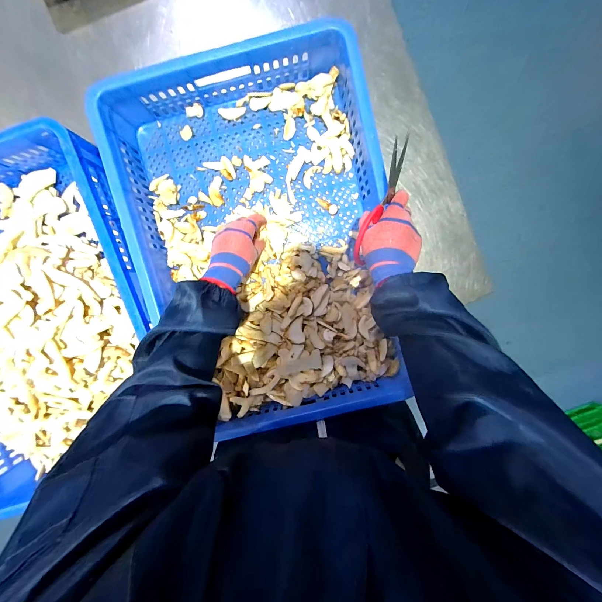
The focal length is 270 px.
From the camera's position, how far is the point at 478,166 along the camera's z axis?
69.39 inches

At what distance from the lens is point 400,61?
503 millimetres

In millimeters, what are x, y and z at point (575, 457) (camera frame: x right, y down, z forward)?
(191, 109, 188)

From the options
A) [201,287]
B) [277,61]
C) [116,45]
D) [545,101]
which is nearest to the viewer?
[201,287]

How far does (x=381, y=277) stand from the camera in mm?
388

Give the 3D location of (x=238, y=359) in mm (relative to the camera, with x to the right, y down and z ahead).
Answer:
(-113, 107, 494)

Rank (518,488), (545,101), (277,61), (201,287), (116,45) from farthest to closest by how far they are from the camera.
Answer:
1. (545,101)
2. (116,45)
3. (277,61)
4. (201,287)
5. (518,488)

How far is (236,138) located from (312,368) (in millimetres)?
445

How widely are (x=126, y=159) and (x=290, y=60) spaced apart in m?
0.314

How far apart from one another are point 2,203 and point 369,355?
0.738m

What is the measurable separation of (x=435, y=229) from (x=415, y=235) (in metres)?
0.160

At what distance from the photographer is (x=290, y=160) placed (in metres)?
0.499

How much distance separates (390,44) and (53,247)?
2.372 feet

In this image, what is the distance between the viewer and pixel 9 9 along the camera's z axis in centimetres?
46.6

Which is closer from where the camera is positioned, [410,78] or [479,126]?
[410,78]

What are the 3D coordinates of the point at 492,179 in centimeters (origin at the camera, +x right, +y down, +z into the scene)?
(123.4, -78.1, 174.3)

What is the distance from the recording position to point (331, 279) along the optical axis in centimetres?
52.6

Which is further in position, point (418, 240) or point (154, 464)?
point (418, 240)

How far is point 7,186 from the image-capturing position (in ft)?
1.628

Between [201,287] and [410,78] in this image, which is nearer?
[201,287]

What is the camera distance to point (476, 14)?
1443 mm

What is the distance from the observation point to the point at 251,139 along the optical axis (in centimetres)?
49.8

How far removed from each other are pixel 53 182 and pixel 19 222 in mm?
101
